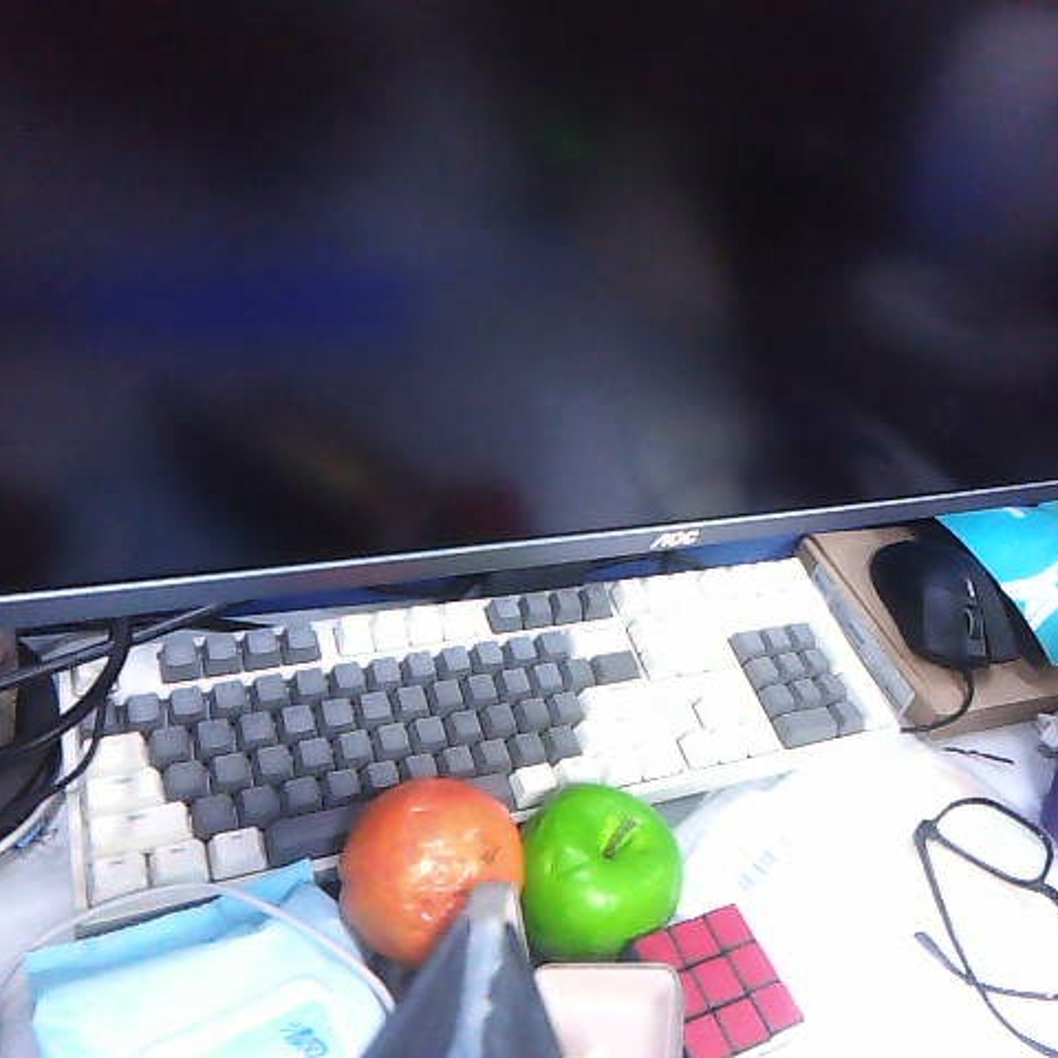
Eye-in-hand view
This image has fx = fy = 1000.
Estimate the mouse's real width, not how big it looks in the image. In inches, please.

3.0 in

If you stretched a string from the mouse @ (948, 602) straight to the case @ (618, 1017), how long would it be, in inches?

15.3 in

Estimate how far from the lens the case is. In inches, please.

15.0 in

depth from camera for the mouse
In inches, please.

26.2 in

